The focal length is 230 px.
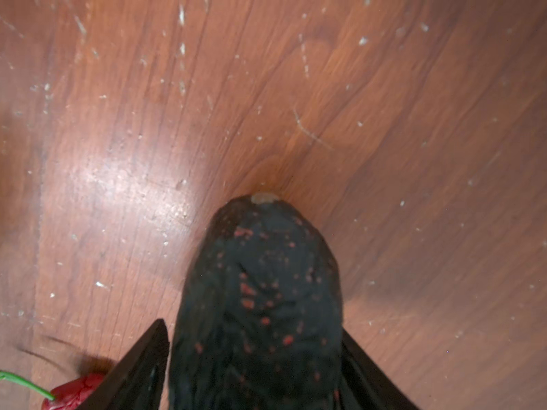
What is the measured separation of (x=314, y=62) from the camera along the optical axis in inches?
2.98

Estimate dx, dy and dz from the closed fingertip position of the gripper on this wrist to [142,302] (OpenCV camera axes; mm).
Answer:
(-53, -2, 15)

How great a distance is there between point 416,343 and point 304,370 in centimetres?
9.5

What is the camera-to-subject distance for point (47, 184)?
3.28 inches

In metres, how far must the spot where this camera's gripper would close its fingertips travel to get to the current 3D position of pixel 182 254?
0.040

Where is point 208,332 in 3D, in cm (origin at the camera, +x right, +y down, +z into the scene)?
(-1.9, 3.4, 6.3)

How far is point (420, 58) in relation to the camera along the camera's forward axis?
0.256 ft

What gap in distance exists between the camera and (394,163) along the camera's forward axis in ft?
0.298

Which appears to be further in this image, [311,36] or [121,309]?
[121,309]

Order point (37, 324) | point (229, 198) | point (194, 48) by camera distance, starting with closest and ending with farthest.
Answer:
point (194, 48) < point (229, 198) < point (37, 324)

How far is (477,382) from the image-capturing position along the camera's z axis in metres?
0.141

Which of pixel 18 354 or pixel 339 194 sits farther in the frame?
pixel 18 354

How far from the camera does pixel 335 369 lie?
0.226 feet

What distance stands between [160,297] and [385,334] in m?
0.113

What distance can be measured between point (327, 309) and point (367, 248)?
0.139ft

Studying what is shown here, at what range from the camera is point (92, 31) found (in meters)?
0.066

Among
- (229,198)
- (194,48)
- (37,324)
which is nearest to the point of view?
(194,48)

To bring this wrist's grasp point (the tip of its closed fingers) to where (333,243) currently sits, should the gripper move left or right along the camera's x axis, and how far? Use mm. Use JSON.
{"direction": "right", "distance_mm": 38}

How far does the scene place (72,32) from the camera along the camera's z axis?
66mm

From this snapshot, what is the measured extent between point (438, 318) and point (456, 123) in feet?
0.282

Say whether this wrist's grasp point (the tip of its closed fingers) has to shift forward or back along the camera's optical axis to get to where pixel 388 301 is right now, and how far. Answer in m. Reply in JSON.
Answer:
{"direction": "forward", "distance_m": 0.022}

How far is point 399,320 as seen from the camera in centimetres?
12.2

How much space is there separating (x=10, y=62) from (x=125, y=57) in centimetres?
4.1

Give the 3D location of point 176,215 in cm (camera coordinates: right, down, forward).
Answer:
(-4.1, 0.4, 9.3)

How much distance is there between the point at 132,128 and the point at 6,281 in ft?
0.350

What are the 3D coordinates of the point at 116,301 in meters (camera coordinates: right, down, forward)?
(-0.080, 0.046, 0.108)
